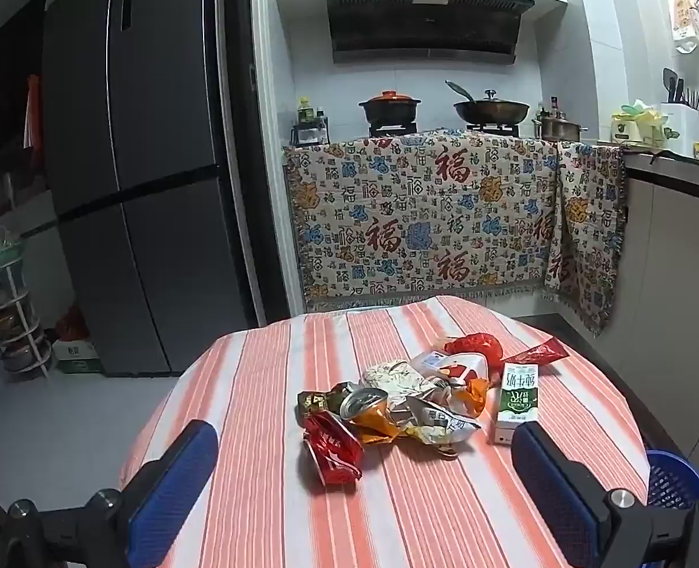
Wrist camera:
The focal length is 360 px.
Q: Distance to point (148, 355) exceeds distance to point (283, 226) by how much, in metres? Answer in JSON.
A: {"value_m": 0.20}
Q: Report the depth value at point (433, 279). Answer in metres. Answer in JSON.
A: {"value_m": 1.28}
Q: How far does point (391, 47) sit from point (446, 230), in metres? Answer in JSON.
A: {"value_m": 1.00}
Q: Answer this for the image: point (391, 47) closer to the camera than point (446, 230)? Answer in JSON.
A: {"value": false}
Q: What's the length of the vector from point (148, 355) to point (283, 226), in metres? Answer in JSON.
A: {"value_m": 0.87}
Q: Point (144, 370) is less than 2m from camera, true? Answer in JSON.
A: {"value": true}
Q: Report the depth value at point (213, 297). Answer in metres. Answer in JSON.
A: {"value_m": 1.28}
